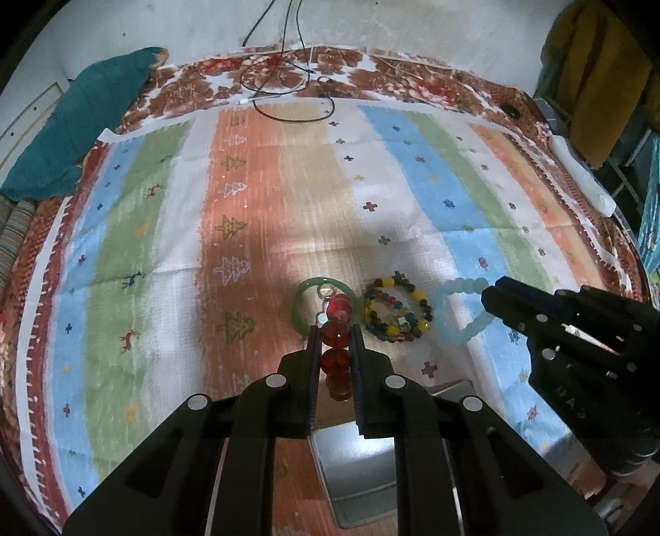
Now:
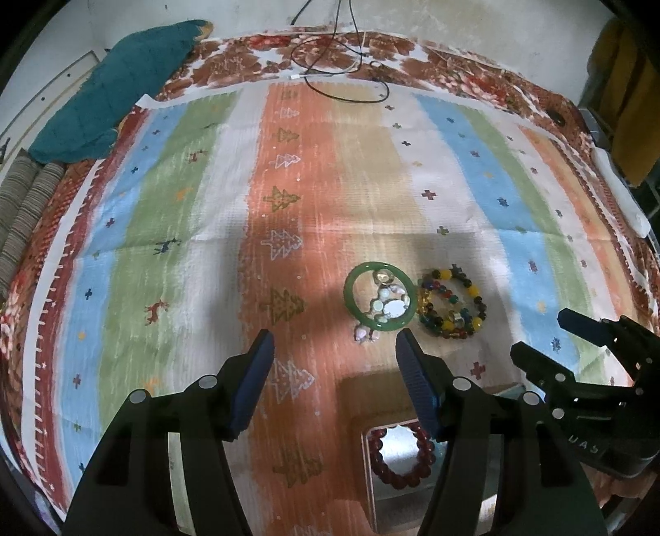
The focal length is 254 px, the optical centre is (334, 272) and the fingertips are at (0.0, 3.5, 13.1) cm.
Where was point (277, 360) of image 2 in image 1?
[235, 375]
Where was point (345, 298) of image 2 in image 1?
[292, 314]
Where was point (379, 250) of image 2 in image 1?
[322, 266]
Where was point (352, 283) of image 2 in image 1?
[298, 300]
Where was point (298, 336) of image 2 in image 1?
[252, 352]
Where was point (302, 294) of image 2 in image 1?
[252, 314]
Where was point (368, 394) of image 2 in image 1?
[320, 401]
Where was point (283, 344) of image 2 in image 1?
[238, 361]
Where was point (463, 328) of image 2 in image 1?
[408, 331]
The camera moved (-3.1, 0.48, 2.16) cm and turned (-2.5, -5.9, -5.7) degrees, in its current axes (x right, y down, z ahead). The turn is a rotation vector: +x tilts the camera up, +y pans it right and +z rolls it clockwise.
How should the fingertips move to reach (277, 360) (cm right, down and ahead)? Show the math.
In image 1: (235, 375)
Lens distortion: too large to triangulate
Estimated depth ~ 20.6 cm
Right of the camera ~ -4.9 cm
Down from the camera ~ 7.6 cm
From the fingertips = (right, down, depth) - fingertips = (-4.9, 7.6, 20.6) - (0.0, 3.5, 13.1) = (-4.9, 4.1, 7.5) cm
Between the fingers? no
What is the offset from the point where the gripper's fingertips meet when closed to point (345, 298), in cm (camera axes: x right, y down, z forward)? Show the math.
In image 1: (292, 314)
Lens distortion: small
Corrected for the turn = (292, 314) rotated by (2.5, 5.9, 5.7) degrees = (315, 299)
Disparity in x = 315 - 345 = -30 px
Pixels from centre = 315 - 334 = -19 px
Depth = (focal length * move right - pixels from centre * move ahead) / disparity = (254 * (-3.1) - (-19) * 2.16) / (-30) = (-787.4 - (-41.04)) / (-30) = -746.36 / (-30) = 24.9 cm
Right of the camera = (x - centre x) * depth / focal length = (345 - 334) * 24.9 / 254 = 1.1 cm
Down from the camera = (y - centre y) * depth / focal length = (298 - 272) * 24.9 / 254 = 2.5 cm
From the fingertips = (right, down, depth) - fingertips = (1.1, 2.5, 24.9) - (0.0, 3.5, 13.1) = (1.1, -1.0, 11.8) cm
Between the fingers? no
